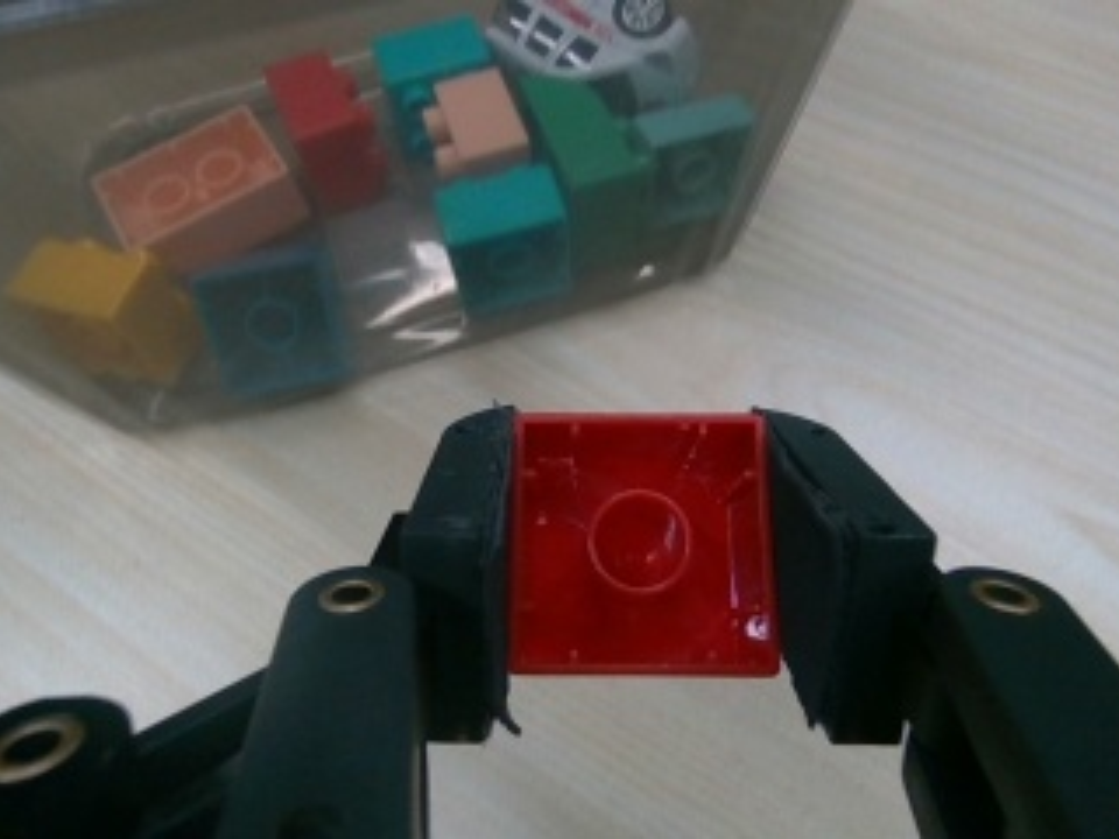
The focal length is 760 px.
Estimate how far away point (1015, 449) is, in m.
0.20
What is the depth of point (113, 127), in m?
0.11
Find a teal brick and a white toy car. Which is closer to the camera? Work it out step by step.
Teal brick: at (501, 214), depth ≈ 16.9 cm
White toy car: at (571, 43), depth ≈ 13.5 cm
Comparison: 13.5 < 16.9
Answer: white toy car
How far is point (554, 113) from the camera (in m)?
0.15
